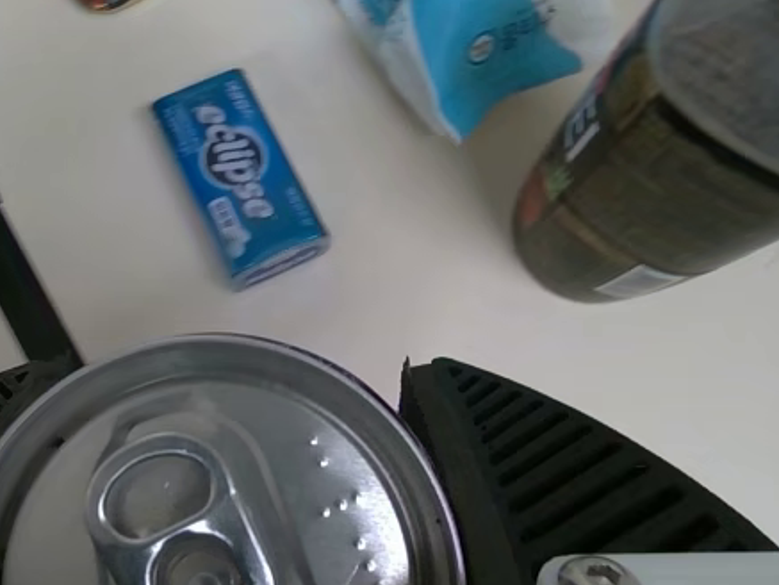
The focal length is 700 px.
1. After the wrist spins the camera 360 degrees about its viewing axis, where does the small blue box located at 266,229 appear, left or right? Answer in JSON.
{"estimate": "left"}
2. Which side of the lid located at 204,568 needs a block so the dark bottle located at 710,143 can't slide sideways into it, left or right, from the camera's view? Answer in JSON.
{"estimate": "right"}
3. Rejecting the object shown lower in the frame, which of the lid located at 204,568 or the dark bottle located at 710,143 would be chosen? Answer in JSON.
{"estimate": "the dark bottle"}
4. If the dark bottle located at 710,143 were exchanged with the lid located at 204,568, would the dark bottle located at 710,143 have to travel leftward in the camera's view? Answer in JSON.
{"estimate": "yes"}
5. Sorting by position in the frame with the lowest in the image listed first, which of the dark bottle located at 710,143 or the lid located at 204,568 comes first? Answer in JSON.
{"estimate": "the lid"}
